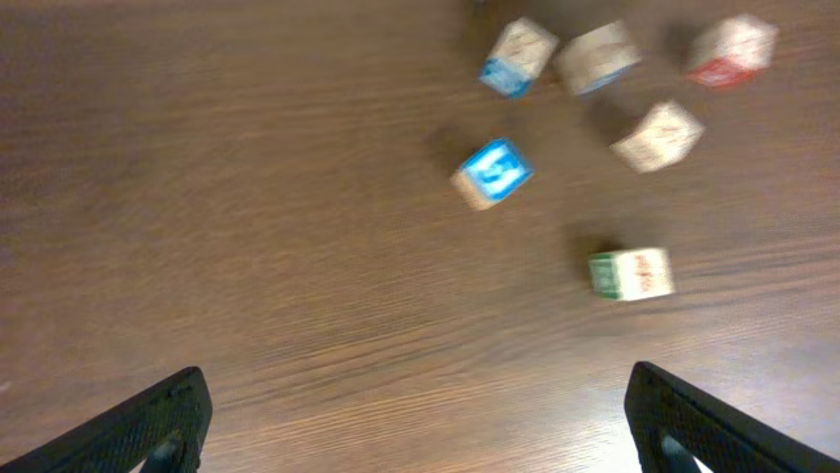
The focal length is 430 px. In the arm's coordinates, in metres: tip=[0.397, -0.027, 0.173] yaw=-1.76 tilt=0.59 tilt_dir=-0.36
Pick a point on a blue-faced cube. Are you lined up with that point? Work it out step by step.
Blue-faced cube: pixel (494, 171)
Where the gripper would land: (388, 326)
Error right in the image ~ 0.061 m
Error up in the image ~ 0.094 m
Image right, in the arm's axes = (cos(yaw), sin(yaw)) = (cos(-1.76), sin(-1.76)) = (-0.188, -0.982)
Image up, in the arm's axes = (-sin(yaw), cos(yaw)) = (0.982, -0.188)
Move = error right * image right + error up * image up = 0.061 * (-0.188, -0.982) + 0.094 * (0.982, -0.188) = (0.081, -0.078) m
Target = tip + move = (0.397, -0.027) + (0.081, -0.078) = (0.478, -0.105) m
Length of the move = sqrt(0.081**2 + (-0.078)**2) = 0.112 m
Lined up (within 0.02 m)? 0.112 >= 0.02, so no
